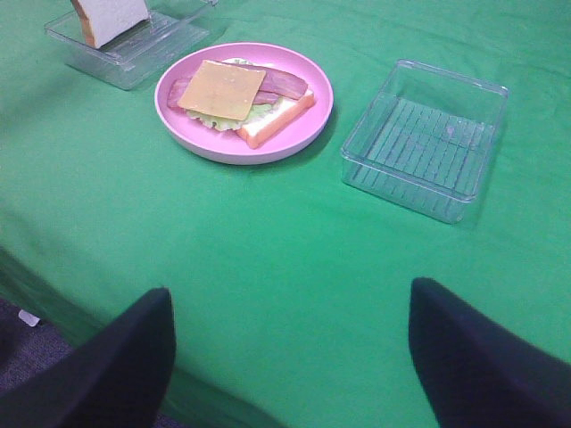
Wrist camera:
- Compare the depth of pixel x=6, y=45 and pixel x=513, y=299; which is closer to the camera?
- Pixel x=513, y=299.
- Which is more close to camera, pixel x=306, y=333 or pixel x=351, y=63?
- Pixel x=306, y=333.
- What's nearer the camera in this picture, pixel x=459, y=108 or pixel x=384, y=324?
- Pixel x=384, y=324.
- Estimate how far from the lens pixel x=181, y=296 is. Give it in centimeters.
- 37.9 cm.
